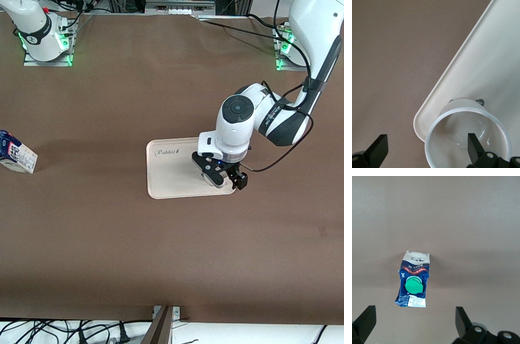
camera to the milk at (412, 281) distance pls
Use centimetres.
25.6
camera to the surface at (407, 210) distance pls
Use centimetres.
40.0
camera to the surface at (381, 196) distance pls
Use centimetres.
38.3
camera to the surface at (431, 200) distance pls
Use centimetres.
39.8
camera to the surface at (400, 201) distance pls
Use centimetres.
39.1
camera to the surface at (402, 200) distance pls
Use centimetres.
39.1
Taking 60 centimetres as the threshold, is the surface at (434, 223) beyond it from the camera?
nope
